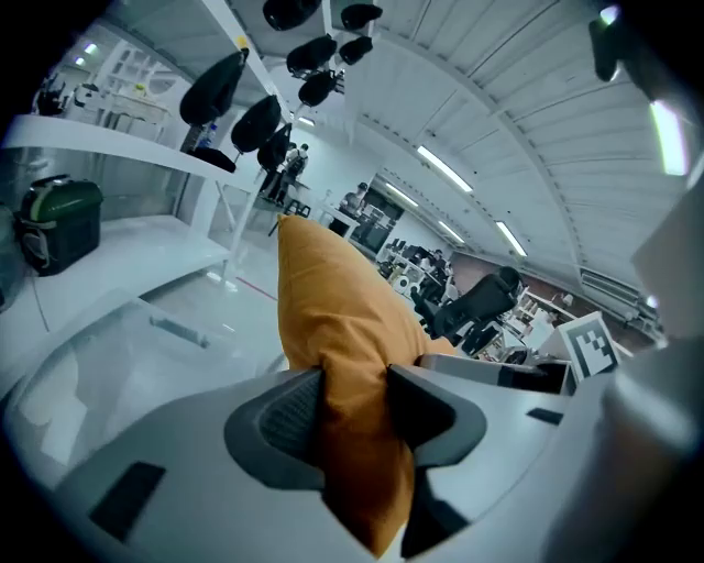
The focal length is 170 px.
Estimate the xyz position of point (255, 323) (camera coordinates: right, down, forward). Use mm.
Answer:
(-527, 213, 801)

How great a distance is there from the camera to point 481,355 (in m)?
1.71

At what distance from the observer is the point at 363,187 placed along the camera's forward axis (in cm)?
277.7

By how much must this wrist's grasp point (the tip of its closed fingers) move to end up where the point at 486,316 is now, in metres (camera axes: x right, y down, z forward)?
(1.050, 0.204, 1.005)

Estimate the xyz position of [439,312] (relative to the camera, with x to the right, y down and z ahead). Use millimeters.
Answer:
(662, 225, 1205)

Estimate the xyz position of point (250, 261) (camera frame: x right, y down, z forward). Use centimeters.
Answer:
(-92.2, -20.4, 132.6)

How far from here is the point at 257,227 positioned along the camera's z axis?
215.9 cm

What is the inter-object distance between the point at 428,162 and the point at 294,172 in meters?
2.96

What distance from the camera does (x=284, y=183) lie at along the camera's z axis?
11.126 ft

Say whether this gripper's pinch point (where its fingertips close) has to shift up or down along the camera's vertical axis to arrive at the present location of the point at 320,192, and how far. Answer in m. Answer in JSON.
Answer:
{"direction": "up", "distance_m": 2.507}

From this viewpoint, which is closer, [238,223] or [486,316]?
[238,223]

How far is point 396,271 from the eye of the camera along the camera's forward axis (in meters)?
4.07

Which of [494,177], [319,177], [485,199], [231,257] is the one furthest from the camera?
[319,177]

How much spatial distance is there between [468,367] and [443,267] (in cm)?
463.8

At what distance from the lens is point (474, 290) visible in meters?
1.01

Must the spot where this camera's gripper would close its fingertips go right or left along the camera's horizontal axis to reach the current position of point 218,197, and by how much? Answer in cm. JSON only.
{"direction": "left", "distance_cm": 106.6}

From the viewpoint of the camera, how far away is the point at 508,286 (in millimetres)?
907

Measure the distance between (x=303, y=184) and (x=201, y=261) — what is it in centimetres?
418.8

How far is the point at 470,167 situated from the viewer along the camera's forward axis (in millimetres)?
2340

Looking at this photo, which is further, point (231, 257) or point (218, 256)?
point (231, 257)

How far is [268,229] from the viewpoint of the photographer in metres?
2.36

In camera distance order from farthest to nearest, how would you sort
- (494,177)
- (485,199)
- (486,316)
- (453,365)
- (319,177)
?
(319,177)
(485,199)
(494,177)
(486,316)
(453,365)

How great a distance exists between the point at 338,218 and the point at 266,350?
1.66 meters

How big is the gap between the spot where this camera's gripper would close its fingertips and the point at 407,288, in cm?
394.1

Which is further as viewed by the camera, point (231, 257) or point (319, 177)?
point (319, 177)

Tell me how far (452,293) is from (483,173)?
2332 mm

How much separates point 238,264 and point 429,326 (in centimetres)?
161.5
